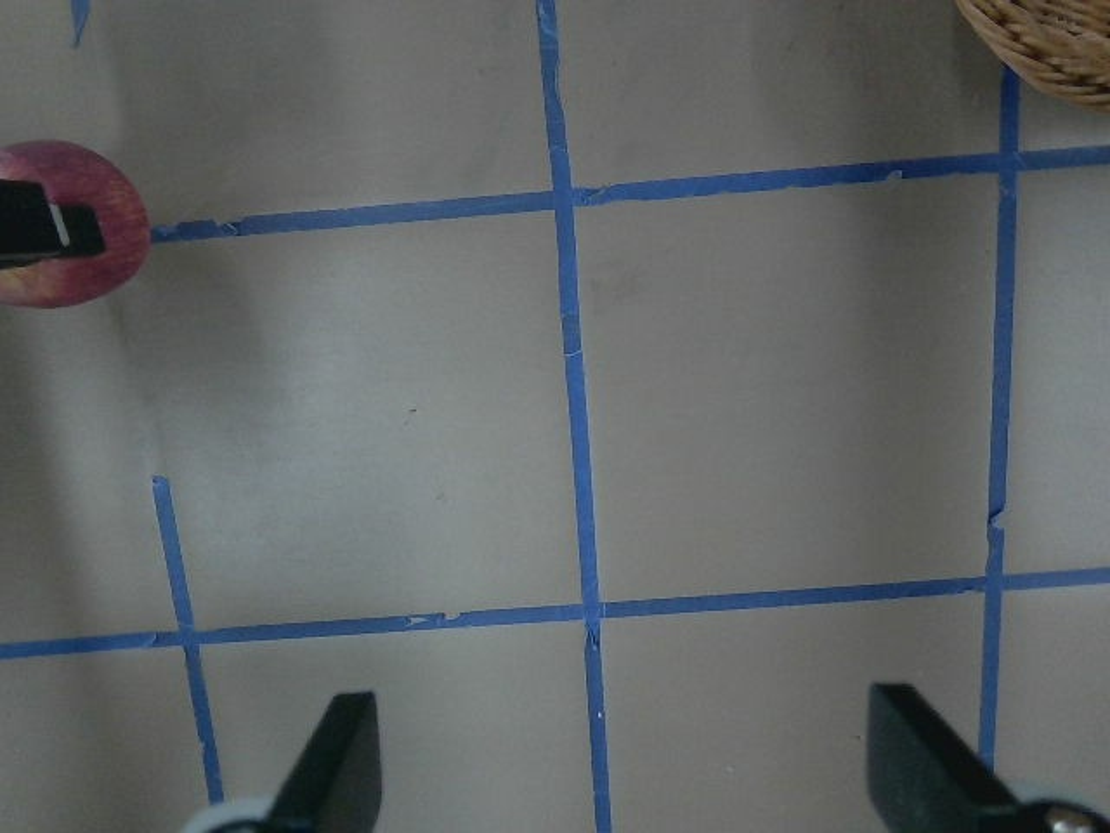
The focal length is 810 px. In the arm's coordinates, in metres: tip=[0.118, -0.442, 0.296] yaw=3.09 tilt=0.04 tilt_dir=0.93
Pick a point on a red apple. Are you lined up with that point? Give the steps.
Red apple: at (75, 177)
Where the gripper would land: (591, 443)
Error right in the image ≈ -0.238 m
Error up in the image ≈ 0.143 m
Image right, in the arm's axes = (cos(yaw), sin(yaw)) = (cos(3.09), sin(3.09)) = (-0.999, 0.052)
Image up, in the arm's axes = (-sin(yaw), cos(yaw)) = (-0.052, -0.999)
Move = error right × image right + error up × image up = -0.238 × (-0.999, 0.052) + 0.143 × (-0.052, -0.999) = (0.230, -0.155) m
Goal = tip + move = (0.118, -0.442) + (0.230, -0.155) = (0.348, -0.597) m
Distance to move = √(0.230² + (-0.155)²) = 0.277 m
Lined up (within 0.02 m)? 0.277 ≥ 0.02, so no
